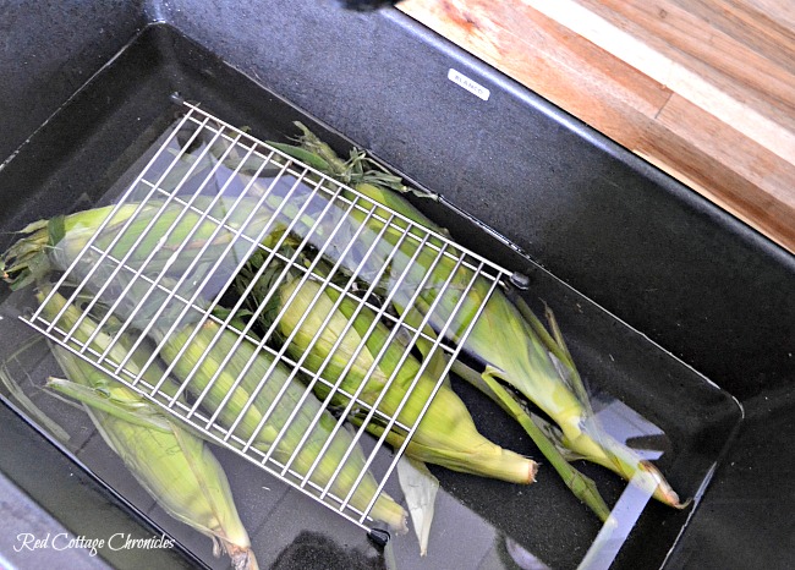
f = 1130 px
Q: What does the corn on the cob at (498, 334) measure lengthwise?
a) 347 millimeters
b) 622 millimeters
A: a)
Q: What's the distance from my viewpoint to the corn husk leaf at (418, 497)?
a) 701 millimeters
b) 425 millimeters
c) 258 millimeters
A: a)
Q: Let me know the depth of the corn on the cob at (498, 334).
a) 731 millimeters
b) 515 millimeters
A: a)
